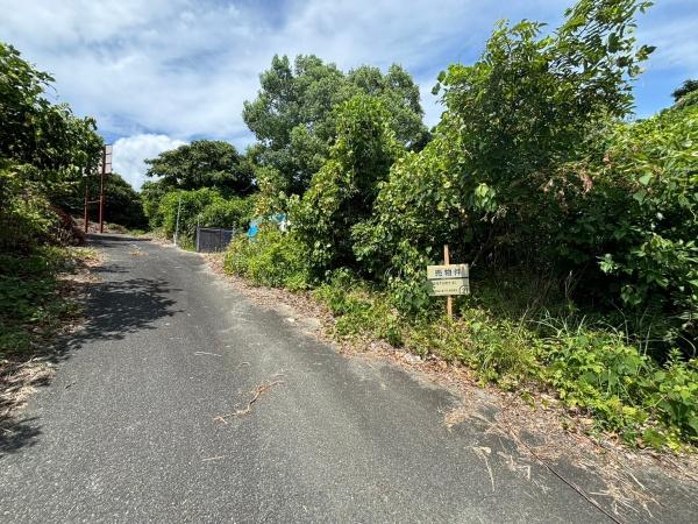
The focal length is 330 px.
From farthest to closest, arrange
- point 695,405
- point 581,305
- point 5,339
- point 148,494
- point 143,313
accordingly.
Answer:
point 143,313
point 581,305
point 5,339
point 695,405
point 148,494

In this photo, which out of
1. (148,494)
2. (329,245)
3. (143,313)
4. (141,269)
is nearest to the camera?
(148,494)

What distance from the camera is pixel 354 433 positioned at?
106 inches

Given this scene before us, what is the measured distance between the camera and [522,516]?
200 centimetres

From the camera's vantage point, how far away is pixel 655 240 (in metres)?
3.44

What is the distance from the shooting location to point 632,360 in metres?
3.13

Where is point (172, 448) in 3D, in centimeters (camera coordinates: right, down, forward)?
(-124, 132, 236)

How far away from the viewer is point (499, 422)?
9.68 ft

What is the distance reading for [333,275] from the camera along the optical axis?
6602 millimetres

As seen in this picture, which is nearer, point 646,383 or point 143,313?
point 646,383

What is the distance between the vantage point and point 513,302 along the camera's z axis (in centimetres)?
452

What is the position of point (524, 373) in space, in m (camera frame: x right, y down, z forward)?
(1.85, 1.17, 3.53)

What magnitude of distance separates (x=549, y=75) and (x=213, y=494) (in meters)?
4.98

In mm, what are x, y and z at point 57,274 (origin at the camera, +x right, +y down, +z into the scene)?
(-5523, 232, 6344)

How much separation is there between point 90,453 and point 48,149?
478 centimetres

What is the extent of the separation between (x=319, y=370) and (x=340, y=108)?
15.8 feet

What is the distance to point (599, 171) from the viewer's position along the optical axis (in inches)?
144

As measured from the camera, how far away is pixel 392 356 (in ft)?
13.8

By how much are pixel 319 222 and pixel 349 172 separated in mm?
1111

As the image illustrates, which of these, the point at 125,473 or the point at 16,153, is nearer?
the point at 125,473

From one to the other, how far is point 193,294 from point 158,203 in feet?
68.5

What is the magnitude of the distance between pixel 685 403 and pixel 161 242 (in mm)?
18900
